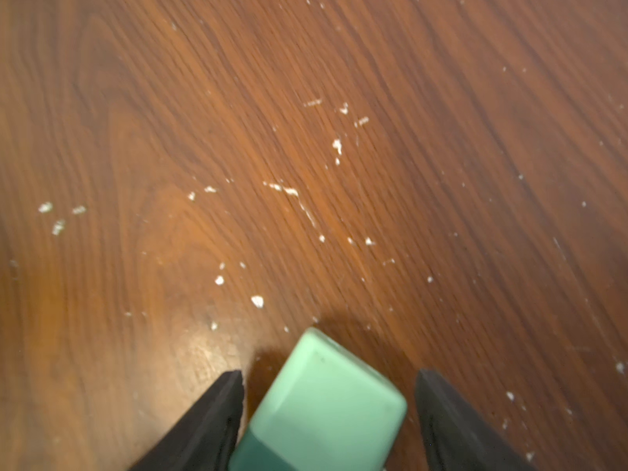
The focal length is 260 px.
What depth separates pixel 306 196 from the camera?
122 millimetres

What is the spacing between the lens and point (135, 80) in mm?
134

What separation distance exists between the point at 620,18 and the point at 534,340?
17.3cm

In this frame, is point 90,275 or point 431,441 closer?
point 431,441

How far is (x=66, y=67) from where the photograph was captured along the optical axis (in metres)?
0.135

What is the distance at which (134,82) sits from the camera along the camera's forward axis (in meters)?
0.134

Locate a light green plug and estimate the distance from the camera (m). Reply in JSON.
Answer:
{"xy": [321, 403], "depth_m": 0.079}

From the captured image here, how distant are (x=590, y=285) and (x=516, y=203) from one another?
44 mm

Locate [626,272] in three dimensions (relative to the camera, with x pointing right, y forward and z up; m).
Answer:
(0.138, 0.115, -0.015)

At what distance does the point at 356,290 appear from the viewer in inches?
4.46

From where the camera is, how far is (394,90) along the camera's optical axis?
0.439ft

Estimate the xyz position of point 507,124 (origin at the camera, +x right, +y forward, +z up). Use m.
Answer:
(0.095, 0.130, 0.051)

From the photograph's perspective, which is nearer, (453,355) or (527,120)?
(453,355)

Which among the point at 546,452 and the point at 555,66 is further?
the point at 555,66

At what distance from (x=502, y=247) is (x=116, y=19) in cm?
22.2

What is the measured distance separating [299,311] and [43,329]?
0.107 m

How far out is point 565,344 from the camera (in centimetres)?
10.9

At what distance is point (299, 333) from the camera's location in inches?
4.30
